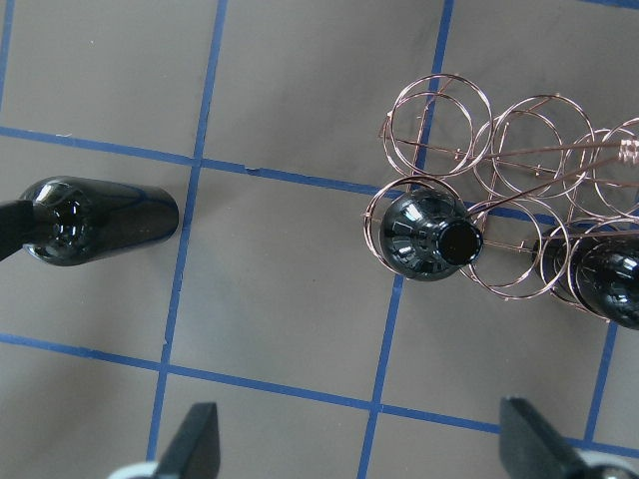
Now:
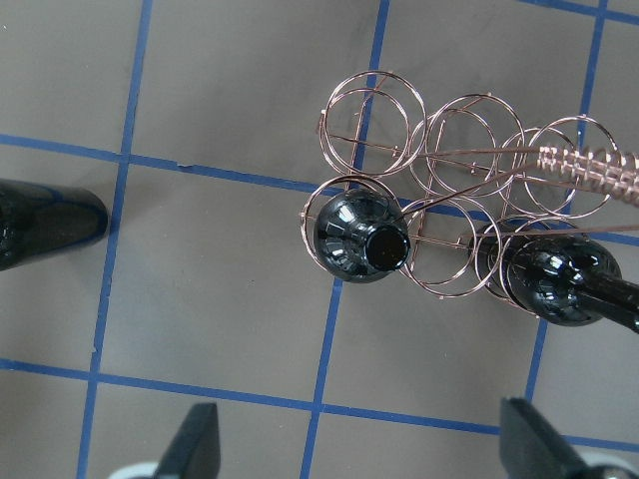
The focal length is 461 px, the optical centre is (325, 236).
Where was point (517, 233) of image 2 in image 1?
[587, 234]
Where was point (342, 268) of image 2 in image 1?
[408, 266]
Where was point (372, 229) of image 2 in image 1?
[444, 224]
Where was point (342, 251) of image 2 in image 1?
[410, 249]
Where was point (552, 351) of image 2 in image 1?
[622, 361]
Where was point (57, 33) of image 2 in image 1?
[138, 46]
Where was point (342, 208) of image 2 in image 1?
[409, 207]
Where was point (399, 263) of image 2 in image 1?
[472, 257]
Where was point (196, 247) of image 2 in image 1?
[261, 247]
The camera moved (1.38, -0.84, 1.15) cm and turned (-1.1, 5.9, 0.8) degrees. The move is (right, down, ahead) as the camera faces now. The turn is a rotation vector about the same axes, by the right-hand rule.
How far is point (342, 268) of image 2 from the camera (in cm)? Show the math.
In image 1: (408, 266)
Lens distortion: small
Corrected for the turn = (408, 266) rotated by (1.1, -5.9, -0.8) degrees = (360, 256)
Parallax in x = 360 - 342 = 18 px
Pixels from centre = 360 - 325 = 35 px
Depth = (focal length * move right - pixels from centre * move ahead) / parallax = (461 * 1.38 - 35 * 1.15) / 18 = (636.18 - 40.25) / 18 = 595.93 / 18 = 33.1 cm
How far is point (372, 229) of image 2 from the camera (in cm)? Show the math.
In image 1: (444, 224)
Lens distortion: small
Corrected for the turn = (444, 224) rotated by (1.1, -5.9, -0.8) degrees = (394, 214)
Parallax in x = 394 - 372 = 22 px
Pixels from centre = 394 - 325 = 69 px
Depth = (focal length * move right - pixels from centre * move ahead) / parallax = (461 * 1.38 - 69 * 1.15) / 22 = (636.18 - 79.35) / 22 = 556.83 / 22 = 25.3 cm
